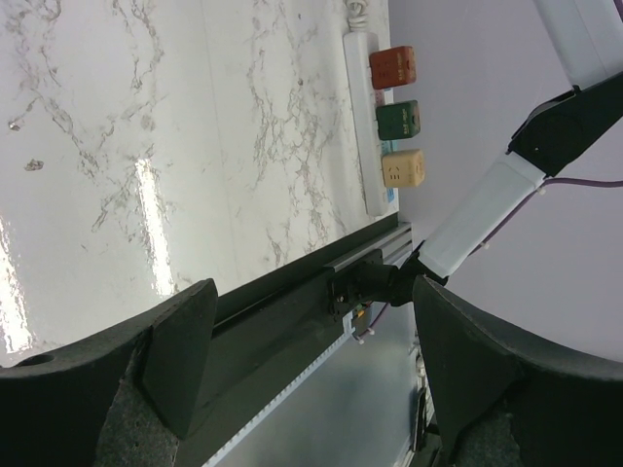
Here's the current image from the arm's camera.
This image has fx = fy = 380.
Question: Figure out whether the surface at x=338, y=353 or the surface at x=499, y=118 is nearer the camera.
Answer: surface at x=338, y=353

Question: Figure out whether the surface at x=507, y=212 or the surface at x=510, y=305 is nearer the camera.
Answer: surface at x=507, y=212

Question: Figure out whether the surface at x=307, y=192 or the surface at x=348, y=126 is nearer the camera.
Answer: surface at x=307, y=192

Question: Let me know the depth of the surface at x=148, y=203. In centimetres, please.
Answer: 31.4

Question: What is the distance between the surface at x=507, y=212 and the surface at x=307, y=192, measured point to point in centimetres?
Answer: 25.5

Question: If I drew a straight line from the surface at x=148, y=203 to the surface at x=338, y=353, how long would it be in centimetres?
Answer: 39.8

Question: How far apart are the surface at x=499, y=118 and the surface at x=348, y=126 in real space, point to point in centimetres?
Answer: 35.4

